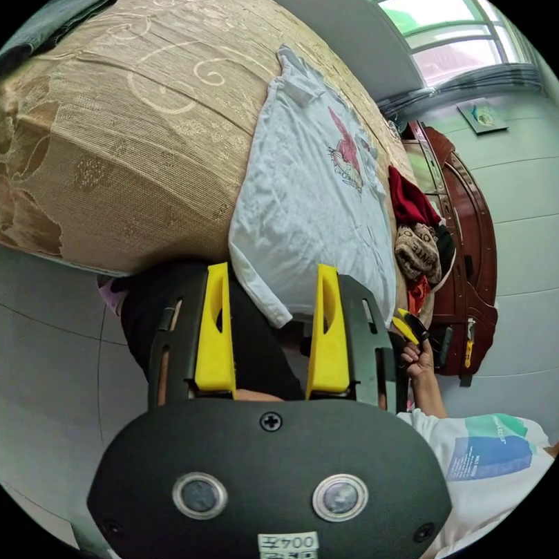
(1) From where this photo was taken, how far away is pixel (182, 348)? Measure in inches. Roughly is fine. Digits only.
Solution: 3
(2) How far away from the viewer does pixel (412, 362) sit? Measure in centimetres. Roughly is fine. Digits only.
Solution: 41
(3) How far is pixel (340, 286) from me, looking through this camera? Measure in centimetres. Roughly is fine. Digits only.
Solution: 10
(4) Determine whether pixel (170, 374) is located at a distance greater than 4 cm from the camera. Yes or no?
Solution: yes
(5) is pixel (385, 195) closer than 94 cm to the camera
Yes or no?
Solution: yes
